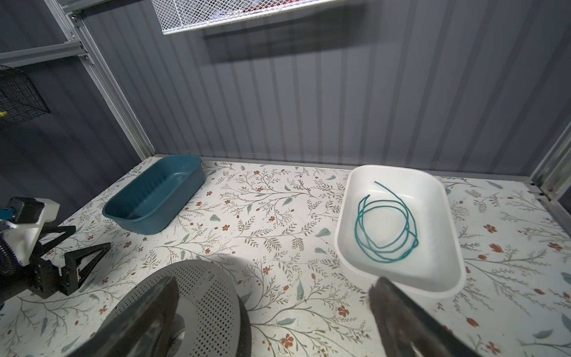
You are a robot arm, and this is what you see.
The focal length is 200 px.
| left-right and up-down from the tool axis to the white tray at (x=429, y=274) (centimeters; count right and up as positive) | (+24, -18) |
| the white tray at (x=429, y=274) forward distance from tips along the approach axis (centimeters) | 15 |
